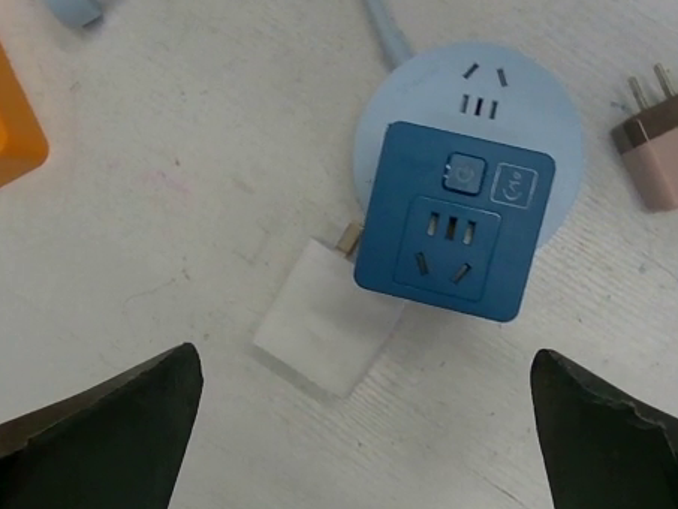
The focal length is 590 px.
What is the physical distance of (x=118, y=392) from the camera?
11.0 centimetres

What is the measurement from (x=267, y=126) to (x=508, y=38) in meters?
0.124

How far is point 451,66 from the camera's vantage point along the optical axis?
25.7 centimetres

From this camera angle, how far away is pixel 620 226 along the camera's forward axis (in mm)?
270

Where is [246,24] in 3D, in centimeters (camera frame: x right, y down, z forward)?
(-4.5, -11.3, 30.2)

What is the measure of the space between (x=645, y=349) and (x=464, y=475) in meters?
0.108

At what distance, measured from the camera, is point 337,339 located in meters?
0.262

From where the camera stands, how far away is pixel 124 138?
313 millimetres

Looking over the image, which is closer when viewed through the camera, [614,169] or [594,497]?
[594,497]

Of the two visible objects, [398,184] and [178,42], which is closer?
[398,184]

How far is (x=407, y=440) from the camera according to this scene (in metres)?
0.287

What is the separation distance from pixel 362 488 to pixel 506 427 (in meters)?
0.079

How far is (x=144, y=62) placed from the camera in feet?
1.022

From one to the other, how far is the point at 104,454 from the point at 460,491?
0.223 m

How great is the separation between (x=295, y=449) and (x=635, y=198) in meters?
0.208

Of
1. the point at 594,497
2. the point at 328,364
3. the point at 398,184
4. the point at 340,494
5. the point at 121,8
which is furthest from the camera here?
the point at 121,8

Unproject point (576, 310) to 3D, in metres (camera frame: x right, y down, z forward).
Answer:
(0.115, 0.027, 0.273)

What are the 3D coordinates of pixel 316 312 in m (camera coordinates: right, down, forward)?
(-0.010, 0.026, 0.264)

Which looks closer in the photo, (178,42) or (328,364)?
(328,364)

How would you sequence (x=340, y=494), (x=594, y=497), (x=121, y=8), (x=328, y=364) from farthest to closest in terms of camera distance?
(x=121, y=8) > (x=340, y=494) > (x=328, y=364) > (x=594, y=497)

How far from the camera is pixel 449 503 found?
11.13 inches

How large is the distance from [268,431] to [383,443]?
6.0 centimetres

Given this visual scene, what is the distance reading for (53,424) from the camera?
0.313 feet
